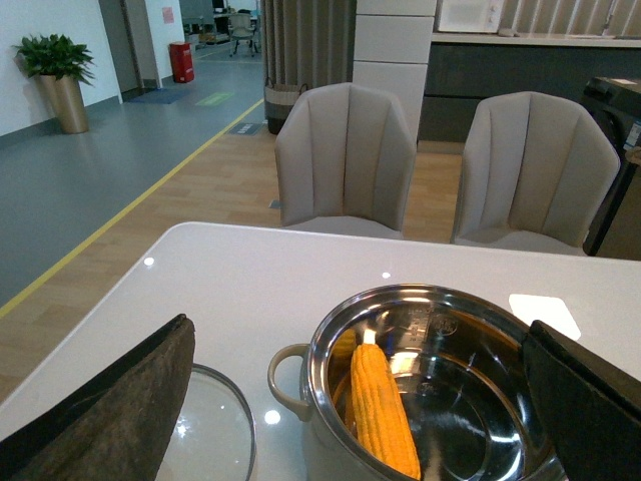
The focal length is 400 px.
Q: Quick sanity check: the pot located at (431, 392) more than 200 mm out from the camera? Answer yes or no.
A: Yes.
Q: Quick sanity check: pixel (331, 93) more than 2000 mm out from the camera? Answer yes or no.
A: No.
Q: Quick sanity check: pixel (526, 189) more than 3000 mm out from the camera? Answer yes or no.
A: No.
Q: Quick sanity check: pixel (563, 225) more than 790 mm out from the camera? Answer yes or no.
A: Yes.
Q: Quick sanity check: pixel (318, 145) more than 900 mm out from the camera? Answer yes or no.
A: Yes.
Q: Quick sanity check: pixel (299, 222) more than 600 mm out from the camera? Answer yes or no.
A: Yes.
